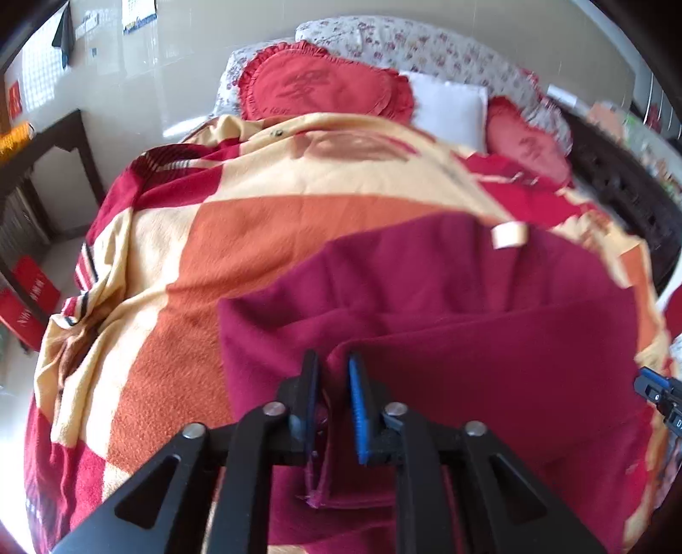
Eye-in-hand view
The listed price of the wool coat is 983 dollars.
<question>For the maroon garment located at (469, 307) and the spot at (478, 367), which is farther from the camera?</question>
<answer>the maroon garment located at (469, 307)</answer>
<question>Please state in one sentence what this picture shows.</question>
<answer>The picture shows a black robotic gripper positioned over a folded maroon garment on a bed covered with a patterned blanket.</answer>
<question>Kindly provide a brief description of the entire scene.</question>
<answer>A maroon garment lies folded on a bed spread with a blanket in orange, cream and red, with the dark jaws of a gripper reaching in from the bottom. Red and white pillows and floral-patterned bedding rest at the far end of the bed. A pale, shiny wall stands behind it, and part of another gripper is visible at the right edge.</answer>
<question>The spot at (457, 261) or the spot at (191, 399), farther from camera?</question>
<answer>the spot at (457, 261)</answer>
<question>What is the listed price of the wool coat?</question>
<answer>983 dollars</answer>
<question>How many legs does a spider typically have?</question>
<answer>A spider typically has eight legs.</answer>
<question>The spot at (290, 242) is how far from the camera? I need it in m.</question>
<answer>0.185 m</answer>
